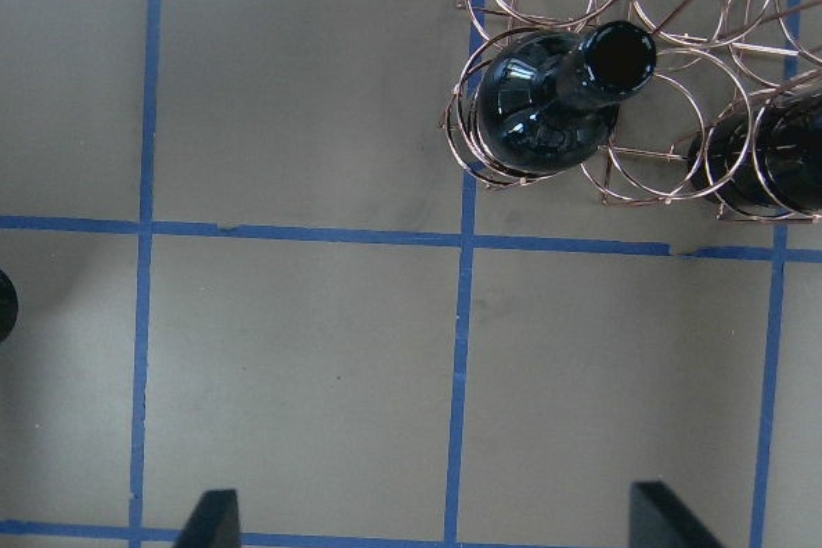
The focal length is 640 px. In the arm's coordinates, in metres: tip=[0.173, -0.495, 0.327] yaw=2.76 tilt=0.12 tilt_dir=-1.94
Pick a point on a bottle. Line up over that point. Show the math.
Bottle: pixel (552, 90)
Spot straight below the gripper: (400, 345)
Offset right in the picture ≈ 0.065 m
Offset up in the picture ≈ 0.136 m
Picture right, in the arm's axes = (cos(yaw), sin(yaw)) = (cos(2.76), sin(2.76)) = (-0.928, 0.372)
Picture up, in the arm's axes = (-sin(yaw), cos(yaw)) = (-0.372, -0.928)
Move = offset right × picture right + offset up × picture up = 0.065 × (-0.928, 0.372) + 0.136 × (-0.372, -0.928) = (-0.111, -0.102) m
Goal = tip + move = (0.173, -0.495) + (-0.111, -0.102) = (0.062, -0.597) m
Length of the move = √((-0.111)² + (-0.102)²) = 0.151 m
Lined up before moving (within 0.02 m)? 0.151 ≥ 0.02, so no
